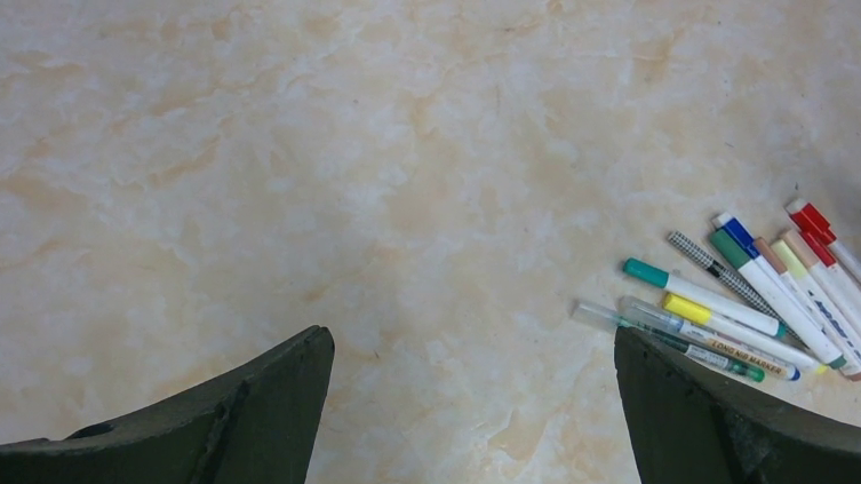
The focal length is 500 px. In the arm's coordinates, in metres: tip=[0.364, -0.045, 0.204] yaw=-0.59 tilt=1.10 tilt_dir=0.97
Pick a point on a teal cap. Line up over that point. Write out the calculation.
Teal cap: pixel (636, 268)
Spot straight below the gripper: (463, 367)
Error right in the picture ≈ 0.122 m
Error up in the picture ≈ 0.068 m
Picture right, in the arm's axes = (cos(yaw), sin(yaw)) = (cos(-0.59), sin(-0.59)) = (0.831, -0.556)
Picture up, in the arm's axes = (-sin(yaw), cos(yaw)) = (0.556, 0.831)
Move = error right × picture right + error up × picture up = 0.122 × (0.831, -0.556) + 0.068 × (0.556, 0.831) = (0.139, -0.011) m
New position = tip + move = (0.364, -0.045) + (0.139, -0.011) = (0.503, -0.056) m
Distance to move = √(0.139² + (-0.011)²) = 0.139 m
Lined up to begin with (within 0.02 m)? 0.139 ≥ 0.02, so no
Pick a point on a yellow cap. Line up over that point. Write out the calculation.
Yellow cap: pixel (676, 303)
Spot straight below the gripper: (463, 367)
Error right in the picture ≈ 0.150 m
Error up in the picture ≈ 0.044 m
Picture right, in the arm's axes = (cos(yaw), sin(yaw)) = (cos(-0.59), sin(-0.59)) = (0.831, -0.556)
Picture up, in the arm's axes = (-sin(yaw), cos(yaw)) = (0.556, 0.831)
Move = error right × picture right + error up × picture up = 0.150 × (0.831, -0.556) + 0.044 × (0.556, 0.831) = (0.149, -0.047) m
New position = tip + move = (0.364, -0.045) + (0.149, -0.047) = (0.513, -0.092) m
Distance to move = √(0.149² + (-0.047)²) = 0.156 m
Lined up to begin with (within 0.02 m)? 0.156 ≥ 0.02, so no
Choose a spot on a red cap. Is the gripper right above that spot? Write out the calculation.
Red cap: pixel (811, 239)
Spot straight below the gripper: (463, 367)
Error right in the picture ≈ 0.261 m
Error up in the picture ≈ 0.095 m
Picture right, in the arm's axes = (cos(yaw), sin(yaw)) = (cos(-0.59), sin(-0.59)) = (0.831, -0.556)
Picture up, in the arm's axes = (-sin(yaw), cos(yaw)) = (0.556, 0.831)
Move = error right × picture right + error up × picture up = 0.261 × (0.831, -0.556) + 0.095 × (0.556, 0.831) = (0.270, -0.066) m
New position = tip + move = (0.364, -0.045) + (0.270, -0.066) = (0.634, -0.111) m
Distance to move = √(0.270² + (-0.066)²) = 0.278 m
Lined up (within 0.02 m)? 0.278 ≥ 0.02, so no
